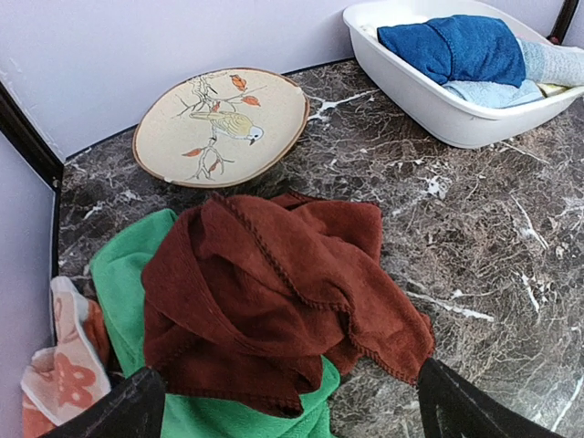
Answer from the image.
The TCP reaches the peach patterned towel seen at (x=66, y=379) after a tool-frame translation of 188 mm to the left, 117 mm down and 62 mm forward.
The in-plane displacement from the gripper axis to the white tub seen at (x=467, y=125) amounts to 176 mm to the right and 65 mm up.
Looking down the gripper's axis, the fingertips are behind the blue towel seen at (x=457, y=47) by 249 mm.
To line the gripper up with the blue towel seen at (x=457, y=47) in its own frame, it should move 178 mm to the right and 146 mm up.
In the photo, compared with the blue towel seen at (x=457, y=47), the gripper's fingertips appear lower.
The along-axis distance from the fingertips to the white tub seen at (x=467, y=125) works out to 216 mm.
